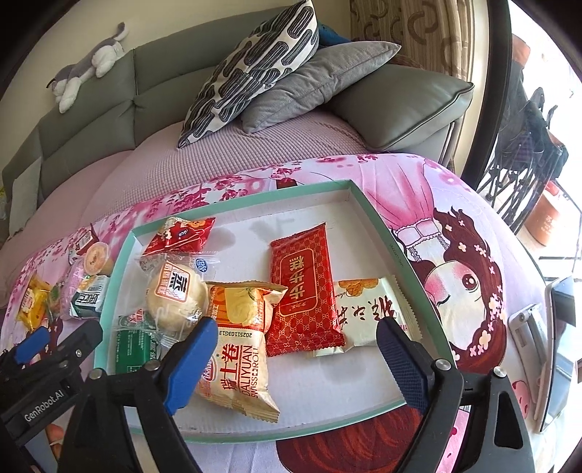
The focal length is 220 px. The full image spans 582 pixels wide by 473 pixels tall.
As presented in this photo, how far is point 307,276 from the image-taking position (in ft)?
0.579

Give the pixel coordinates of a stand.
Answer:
(525,340)

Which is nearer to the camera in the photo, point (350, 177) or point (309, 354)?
point (309, 354)

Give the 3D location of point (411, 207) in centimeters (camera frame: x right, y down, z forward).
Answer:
(14.9, -6.4, 25.5)

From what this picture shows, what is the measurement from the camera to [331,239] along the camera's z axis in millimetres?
232

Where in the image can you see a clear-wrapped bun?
(174, 294)

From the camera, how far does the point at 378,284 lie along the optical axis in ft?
0.553

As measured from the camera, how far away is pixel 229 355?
124 millimetres

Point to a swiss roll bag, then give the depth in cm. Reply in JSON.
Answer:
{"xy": [236, 349], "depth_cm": 12.7}

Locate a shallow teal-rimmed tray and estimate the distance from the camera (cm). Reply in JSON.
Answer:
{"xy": [371, 214], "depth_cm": 22.3}

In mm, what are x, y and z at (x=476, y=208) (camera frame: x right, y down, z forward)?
(274, -74, 250)

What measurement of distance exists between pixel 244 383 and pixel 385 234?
17.4 cm

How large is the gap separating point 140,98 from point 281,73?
0.747 meters

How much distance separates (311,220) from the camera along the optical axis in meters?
0.253

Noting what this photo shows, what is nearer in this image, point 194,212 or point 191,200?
point 194,212

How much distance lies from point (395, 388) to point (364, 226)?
0.549 feet

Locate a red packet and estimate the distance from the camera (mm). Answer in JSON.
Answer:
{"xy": [302, 287], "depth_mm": 172}

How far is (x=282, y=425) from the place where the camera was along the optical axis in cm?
12.7

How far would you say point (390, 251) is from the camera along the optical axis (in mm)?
196

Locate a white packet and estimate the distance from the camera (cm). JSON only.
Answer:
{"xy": [367, 305], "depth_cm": 16.0}

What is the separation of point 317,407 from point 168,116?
996 millimetres

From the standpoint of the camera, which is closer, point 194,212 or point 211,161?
point 194,212

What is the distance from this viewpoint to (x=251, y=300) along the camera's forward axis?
14.8 centimetres
